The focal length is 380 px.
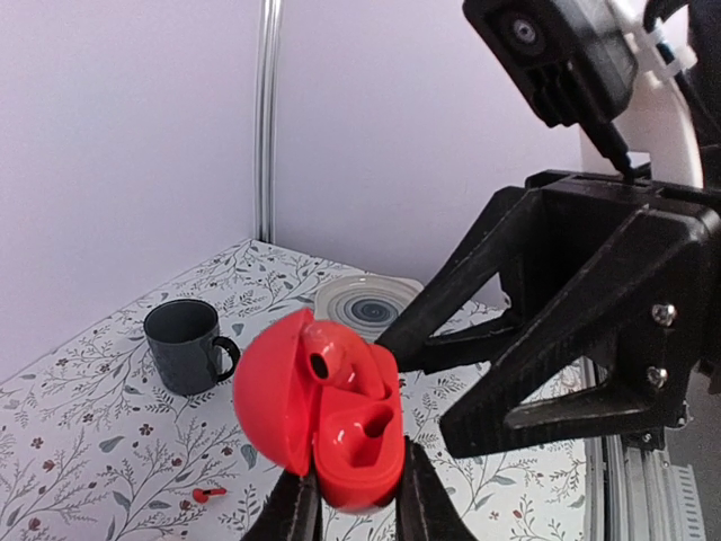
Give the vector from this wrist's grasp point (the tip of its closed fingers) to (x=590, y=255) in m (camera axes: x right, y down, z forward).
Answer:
(0.078, -0.055, 0.020)

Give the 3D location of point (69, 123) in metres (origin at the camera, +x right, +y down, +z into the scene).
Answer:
(-0.380, -0.188, 0.386)

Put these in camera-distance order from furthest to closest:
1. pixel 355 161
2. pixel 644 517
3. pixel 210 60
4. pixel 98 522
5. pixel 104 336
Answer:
pixel 355 161
pixel 210 60
pixel 104 336
pixel 644 517
pixel 98 522

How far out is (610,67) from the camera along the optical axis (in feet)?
0.247

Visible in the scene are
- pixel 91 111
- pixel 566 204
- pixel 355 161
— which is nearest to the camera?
pixel 566 204

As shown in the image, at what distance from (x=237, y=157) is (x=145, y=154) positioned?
0.231 meters

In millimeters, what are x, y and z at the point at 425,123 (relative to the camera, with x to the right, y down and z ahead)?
(120, -250, 637)

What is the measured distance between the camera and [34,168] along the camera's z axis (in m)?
0.358

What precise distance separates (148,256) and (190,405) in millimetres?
299

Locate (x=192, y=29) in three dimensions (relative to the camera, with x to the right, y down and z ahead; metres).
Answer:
(-0.274, -0.392, 0.517)

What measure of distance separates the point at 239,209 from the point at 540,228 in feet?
2.413

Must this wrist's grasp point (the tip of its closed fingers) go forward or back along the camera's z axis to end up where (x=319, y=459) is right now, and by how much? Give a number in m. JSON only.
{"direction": "back", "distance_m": 0.017}

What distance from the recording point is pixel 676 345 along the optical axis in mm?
75

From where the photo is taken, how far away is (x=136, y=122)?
0.489 metres

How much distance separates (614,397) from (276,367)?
0.308 ft

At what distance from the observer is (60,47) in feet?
1.091

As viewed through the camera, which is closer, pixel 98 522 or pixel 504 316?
pixel 504 316

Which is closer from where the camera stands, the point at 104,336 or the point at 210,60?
the point at 104,336

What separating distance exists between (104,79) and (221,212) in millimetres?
366

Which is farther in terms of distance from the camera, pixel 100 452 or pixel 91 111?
pixel 91 111

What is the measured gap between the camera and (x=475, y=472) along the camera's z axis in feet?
1.163

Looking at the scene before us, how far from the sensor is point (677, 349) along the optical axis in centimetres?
7.5

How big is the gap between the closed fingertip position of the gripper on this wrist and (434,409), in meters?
0.377

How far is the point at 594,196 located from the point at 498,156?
1.816ft

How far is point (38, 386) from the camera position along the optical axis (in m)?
0.372

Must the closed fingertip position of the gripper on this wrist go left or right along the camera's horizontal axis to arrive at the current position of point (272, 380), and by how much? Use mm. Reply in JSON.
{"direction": "left", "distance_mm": 19}

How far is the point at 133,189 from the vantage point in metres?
0.521
